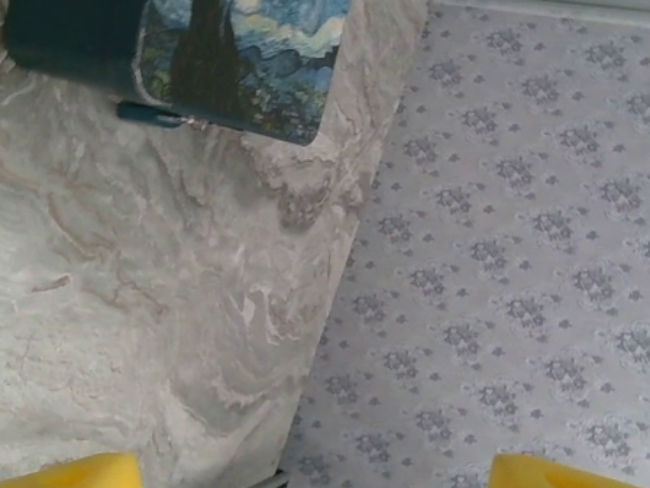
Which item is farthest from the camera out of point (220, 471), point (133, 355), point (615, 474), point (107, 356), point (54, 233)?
point (615, 474)

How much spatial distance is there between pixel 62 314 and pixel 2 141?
10.4 centimetres

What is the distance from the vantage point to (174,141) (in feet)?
1.161

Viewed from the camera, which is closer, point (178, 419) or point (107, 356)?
point (107, 356)

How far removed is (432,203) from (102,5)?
626 mm

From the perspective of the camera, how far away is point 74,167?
28.6 centimetres

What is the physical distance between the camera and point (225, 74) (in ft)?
0.839

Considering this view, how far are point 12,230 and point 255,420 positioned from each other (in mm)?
402

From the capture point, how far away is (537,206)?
75.0cm

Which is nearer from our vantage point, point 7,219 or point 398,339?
point 7,219

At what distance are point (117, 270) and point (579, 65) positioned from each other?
2.221ft

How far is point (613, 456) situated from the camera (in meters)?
0.670

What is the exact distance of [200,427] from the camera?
0.490 meters

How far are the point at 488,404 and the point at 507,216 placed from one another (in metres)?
0.245

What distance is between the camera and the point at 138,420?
39.8 centimetres

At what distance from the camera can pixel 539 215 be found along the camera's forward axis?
74.8cm

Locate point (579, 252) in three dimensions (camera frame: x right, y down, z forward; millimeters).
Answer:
(319, 11, 724)

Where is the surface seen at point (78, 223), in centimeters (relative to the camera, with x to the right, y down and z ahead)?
(-13.1, -1.1, 29.8)

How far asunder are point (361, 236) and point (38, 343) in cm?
56.0

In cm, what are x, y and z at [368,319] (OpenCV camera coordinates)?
(5.9, 10.4, 78.6)

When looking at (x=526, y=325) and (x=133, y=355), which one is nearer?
(x=133, y=355)

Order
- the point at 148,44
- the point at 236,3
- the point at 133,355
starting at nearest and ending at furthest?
the point at 148,44 → the point at 236,3 → the point at 133,355

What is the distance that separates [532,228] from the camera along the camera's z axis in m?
0.747
